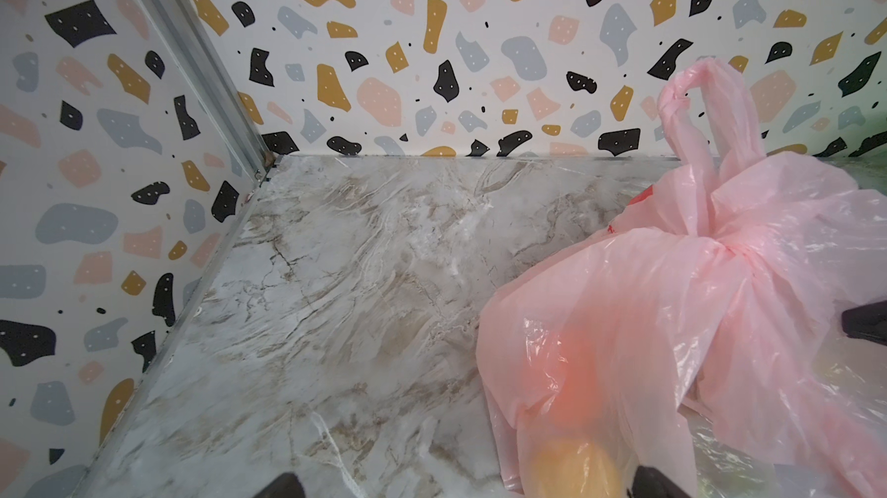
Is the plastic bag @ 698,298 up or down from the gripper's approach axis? Up.
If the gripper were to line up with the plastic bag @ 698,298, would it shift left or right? Right.
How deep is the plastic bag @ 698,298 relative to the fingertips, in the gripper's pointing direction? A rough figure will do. 7 centimeters.
